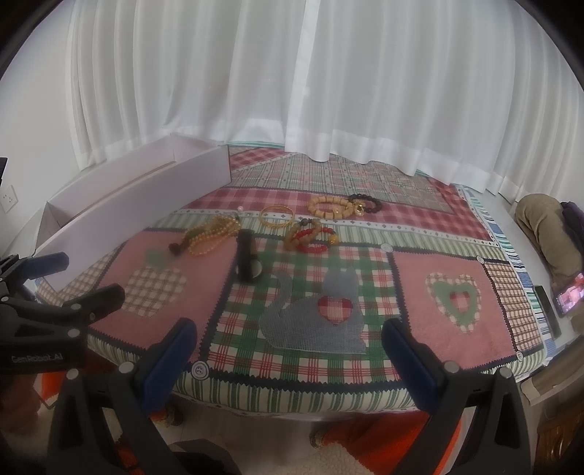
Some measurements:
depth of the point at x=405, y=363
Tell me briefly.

The point at x=405, y=363 has a depth from the camera of 8.0 cm.

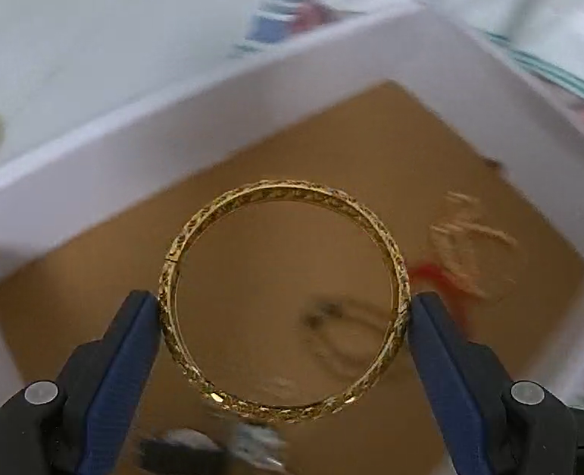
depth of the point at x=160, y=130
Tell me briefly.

The point at x=160, y=130 has a depth from the camera of 30.6 cm.

